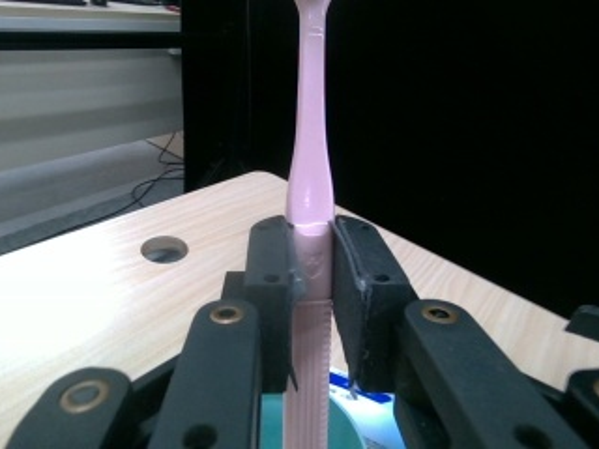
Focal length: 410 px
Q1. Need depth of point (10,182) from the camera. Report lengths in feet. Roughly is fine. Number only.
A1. 5

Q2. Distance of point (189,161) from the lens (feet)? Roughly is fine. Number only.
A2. 5

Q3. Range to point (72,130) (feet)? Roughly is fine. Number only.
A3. 4

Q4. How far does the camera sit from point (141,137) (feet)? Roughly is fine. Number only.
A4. 5

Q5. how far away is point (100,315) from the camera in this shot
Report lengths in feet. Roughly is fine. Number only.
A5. 1

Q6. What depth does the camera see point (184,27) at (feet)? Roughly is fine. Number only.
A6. 4

